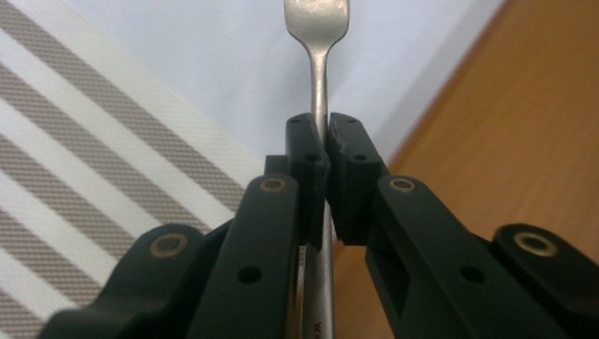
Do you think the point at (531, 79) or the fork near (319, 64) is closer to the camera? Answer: the fork near (319, 64)
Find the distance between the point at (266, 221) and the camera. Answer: 7 cm
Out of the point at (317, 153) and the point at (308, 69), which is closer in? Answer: the point at (317, 153)
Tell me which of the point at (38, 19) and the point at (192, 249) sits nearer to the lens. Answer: the point at (192, 249)
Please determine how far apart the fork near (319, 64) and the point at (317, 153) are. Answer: 4 cm
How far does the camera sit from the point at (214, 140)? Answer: 14 cm
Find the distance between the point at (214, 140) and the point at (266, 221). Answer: 9 cm
